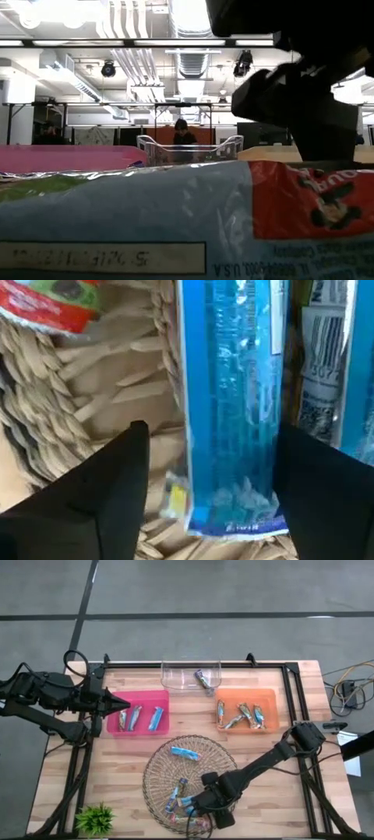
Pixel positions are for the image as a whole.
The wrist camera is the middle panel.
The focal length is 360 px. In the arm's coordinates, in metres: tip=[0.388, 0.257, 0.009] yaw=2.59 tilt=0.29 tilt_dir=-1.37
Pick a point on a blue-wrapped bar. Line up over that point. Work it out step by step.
Blue-wrapped bar: pixel (229, 337)
Spot straight below the gripper: (216, 439)
Offset right in the picture ≈ 0.005 m
Offset up in the picture ≈ 0.031 m
Picture right, in the arm's axes = (cos(yaw), sin(yaw)) = (cos(2.59), sin(2.59)) = (-0.852, 0.524)
Picture up, in the arm's axes = (-sin(yaw), cos(yaw)) = (-0.524, -0.852)
Move = offset right × picture right + offset up × picture up = 0.005 × (-0.852, 0.524) + 0.031 × (-0.524, -0.852) = (-0.021, -0.024) m
New position = tip + move = (0.388, 0.257) + (-0.021, -0.024) = (0.367, 0.233) m
Length of the move = √((-0.021)² + (-0.024)²) = 0.032 m
Lined up already (within 0.02 m)? 0.032 ≥ 0.02, so no
